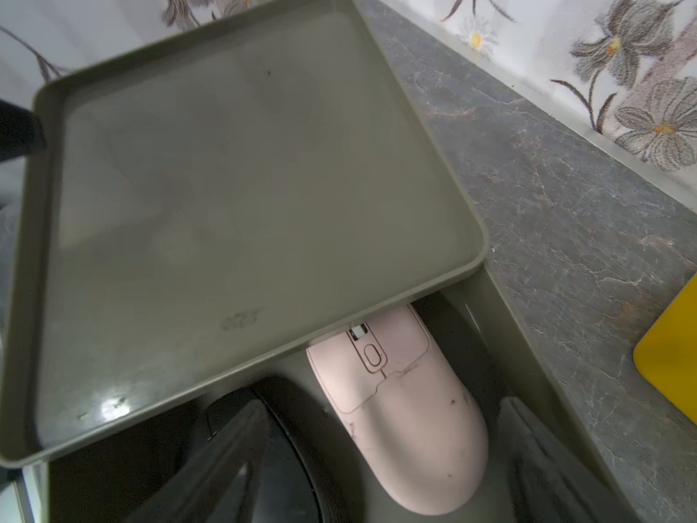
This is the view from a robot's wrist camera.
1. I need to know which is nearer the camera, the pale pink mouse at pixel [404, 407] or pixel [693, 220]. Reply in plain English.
That would be the pale pink mouse at pixel [404, 407].
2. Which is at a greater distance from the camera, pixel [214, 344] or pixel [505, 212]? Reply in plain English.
It's pixel [505, 212].
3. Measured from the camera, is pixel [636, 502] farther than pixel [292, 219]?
Yes
